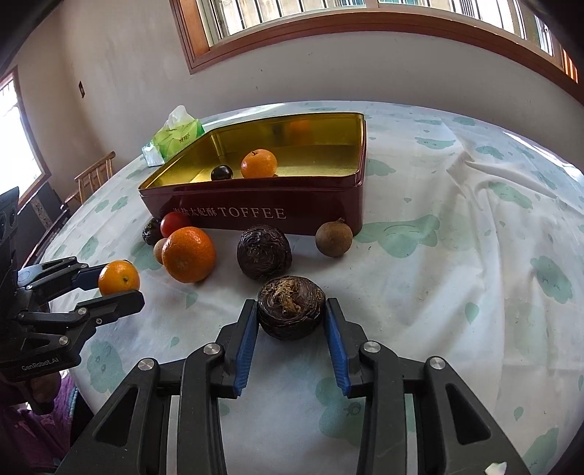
Q: Give the range difference of the red toffee tin @ 256,214 relative to pixel 258,384. [meters]
A: 0.072 m behind.
Q: What's the extra depth of pixel 417,225 beyond the dark wrinkly fruit @ 291,311 (meters)?
A: Pixel 417,225 is 0.049 m farther back.
Q: How far is the tablecloth @ 456,292 from me, looking through this camera (meters)?
A: 0.109 m, roughly.
Q: How far into the scene is the dark ball @ 222,173, counting from the camera (meters)?
A: 0.246 m or so.
Q: Work out which of pixel 308,395 and pixel 394,222 is closer to the camera.
A: Pixel 308,395, it seems.
Q: What's the camera's distance to pixel 258,84 (meters)?
A: Close to 0.646 m.
Q: Which of these two is further from the camera: pixel 388,230, pixel 175,122?
A: Pixel 175,122 sits farther back.
